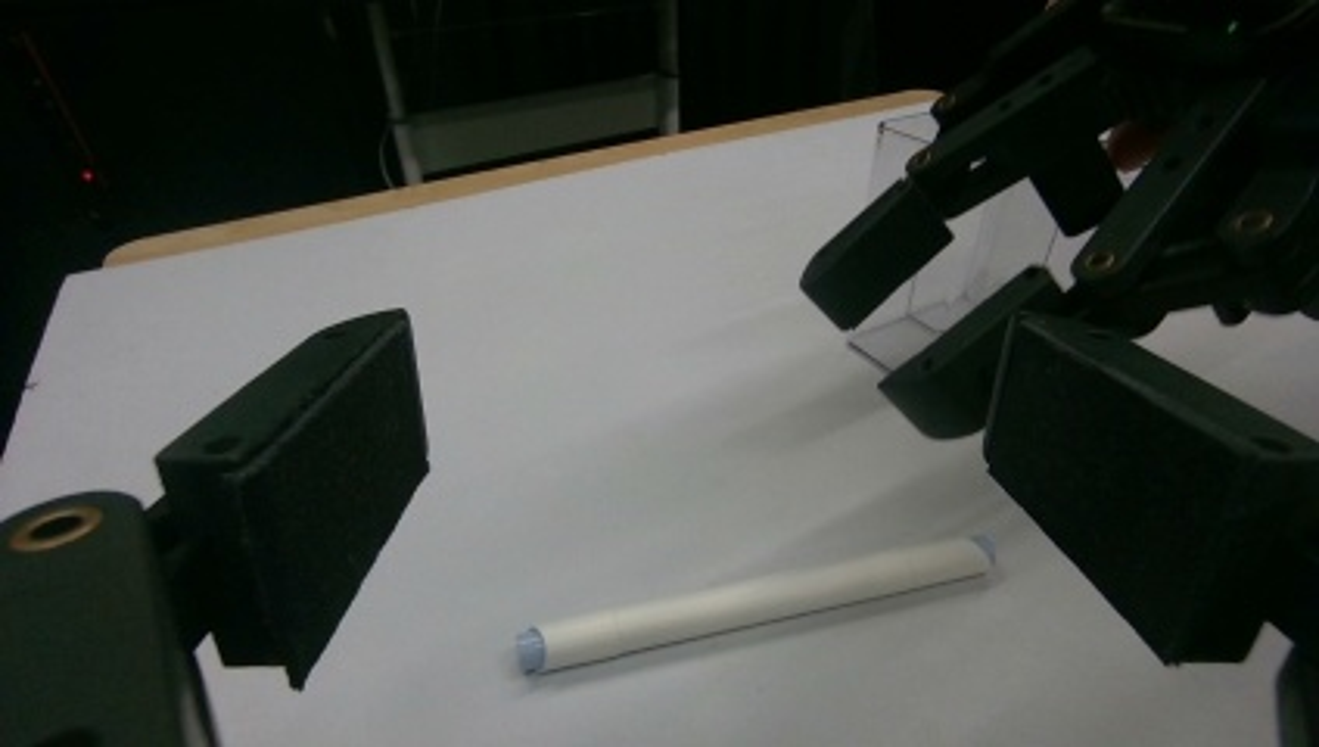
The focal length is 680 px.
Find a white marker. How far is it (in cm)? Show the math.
Pixel: (598, 636)
Opposite edges: (521, 653), (992, 549)
Apparent span = sqrt((992 - 521)^2 + (653 - 549)^2) = 482 px
Actual span: about 14.8 cm
Distance = focal length * actual span / apparent span = 680 * 14.8 / 482 = 20.9 cm
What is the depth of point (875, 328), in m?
0.33
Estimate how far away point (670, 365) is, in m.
0.32
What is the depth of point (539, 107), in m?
1.79
